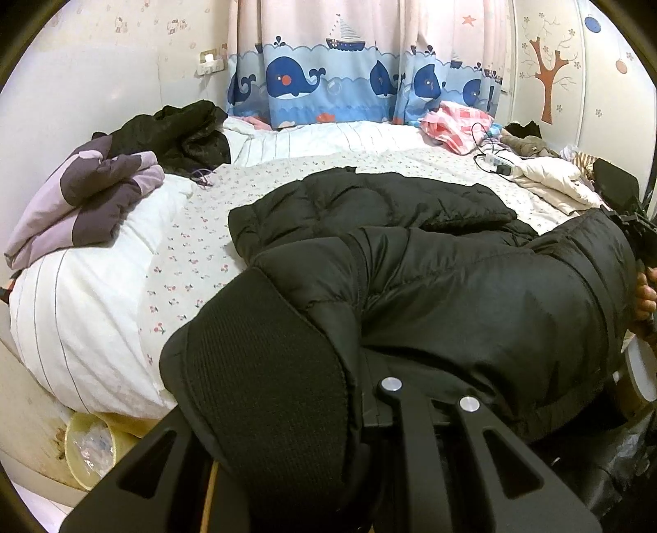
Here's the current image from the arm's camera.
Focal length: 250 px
Operator: Give the 3D distance separating pixel (377,215) and pixel (136,176). Measure in millimeters. Just the number.
Robot: 478
Operator: Depth of pixel (310,121) from the viewer? Measure in millimeters. Just the number.
Robot: 1060
Operator: Give the 3D distance separating pixel (310,121) and pixel (360,88). Measure in millimeters. Just the number.
Robot: 323
Operator: how far away is pixel (312,132) from the camera in this shot
Measure in millimeters. Just the number.
Robot: 951
Operator: Would you say pixel (416,394) lies more than 100 mm from where the camera is?
Robot: No.
